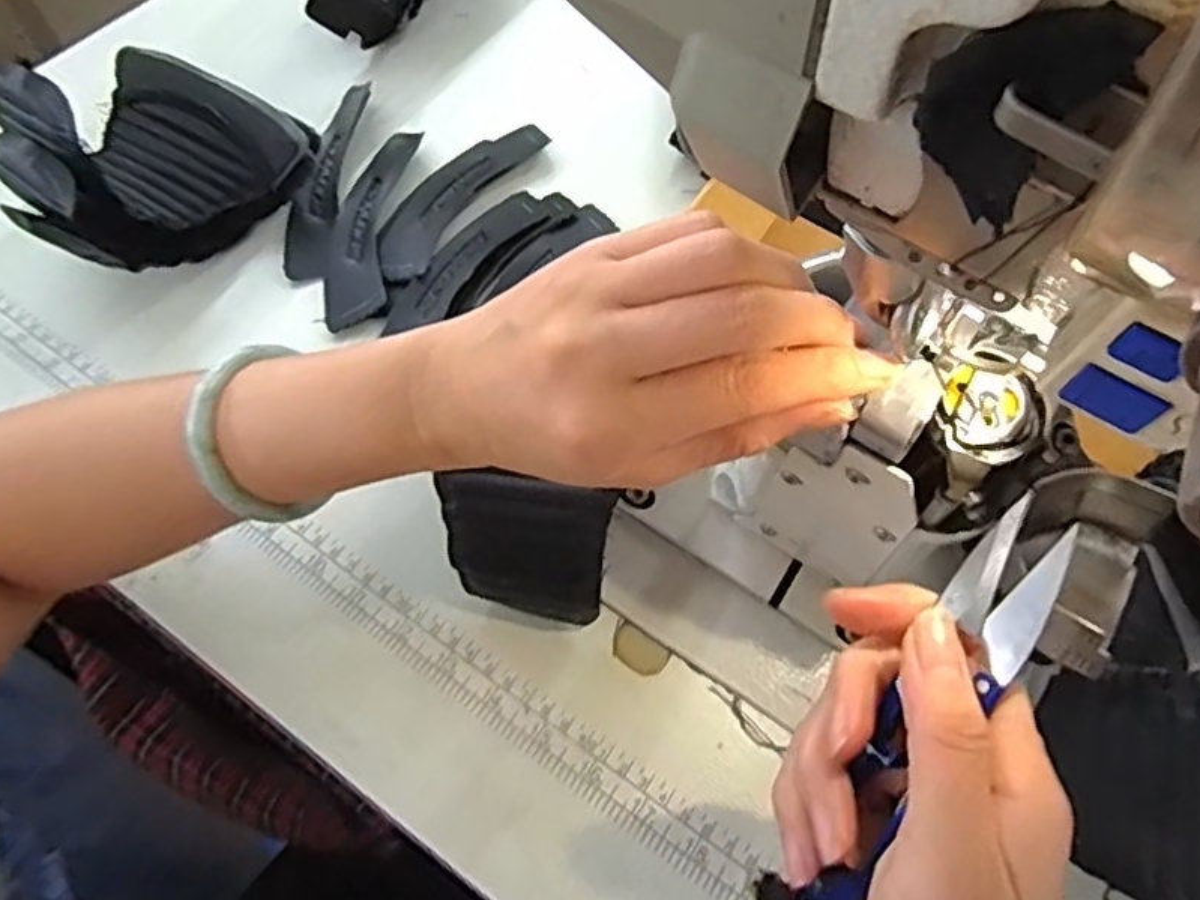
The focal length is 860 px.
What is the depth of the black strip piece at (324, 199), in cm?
49.5
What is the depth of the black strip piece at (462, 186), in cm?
49.9
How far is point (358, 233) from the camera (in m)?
0.478
